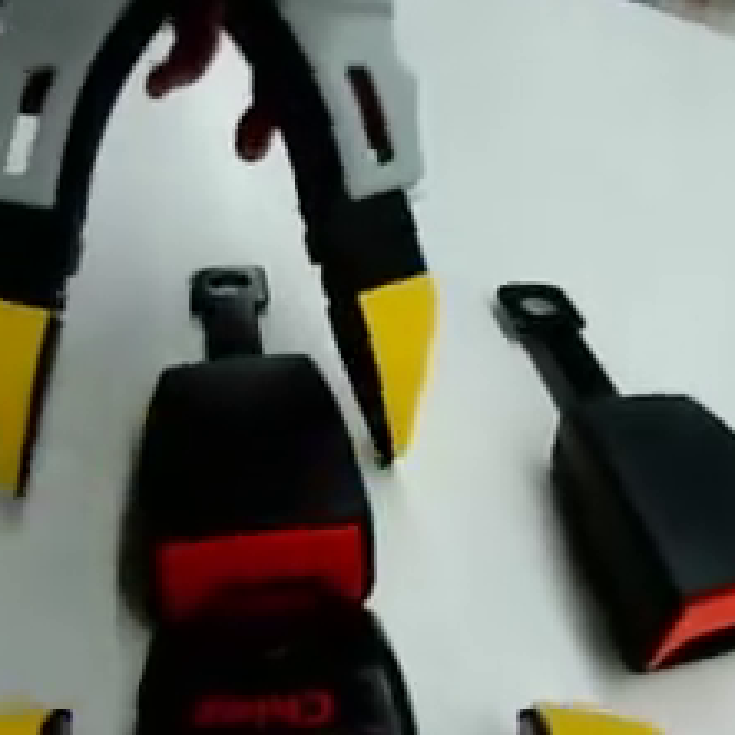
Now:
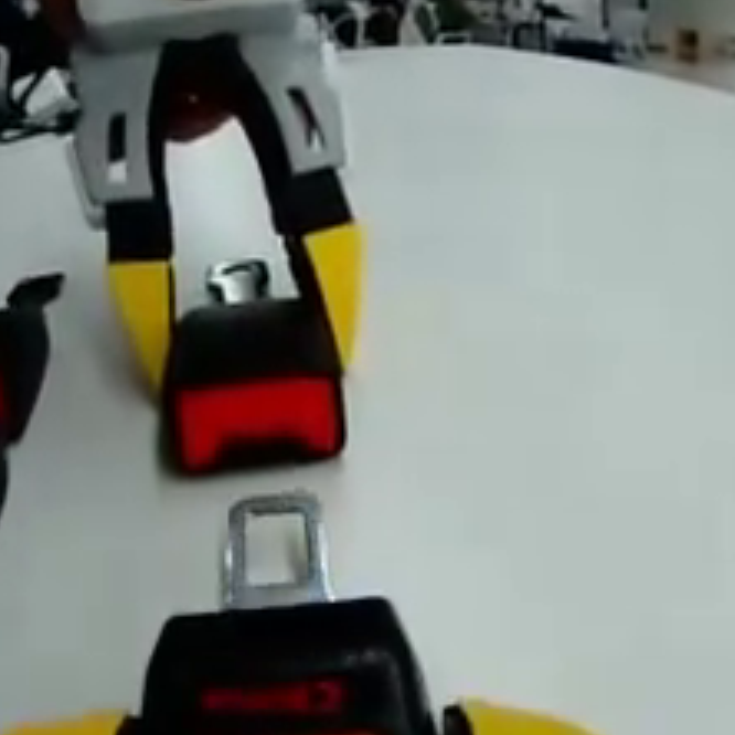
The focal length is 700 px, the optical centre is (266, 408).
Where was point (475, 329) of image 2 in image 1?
out of view
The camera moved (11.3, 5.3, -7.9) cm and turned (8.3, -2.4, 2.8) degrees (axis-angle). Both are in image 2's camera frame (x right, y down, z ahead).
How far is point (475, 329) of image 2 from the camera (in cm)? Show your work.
Same point in image 1: out of view, so can't triangulate
Estimated depth ≈ 25.9 cm
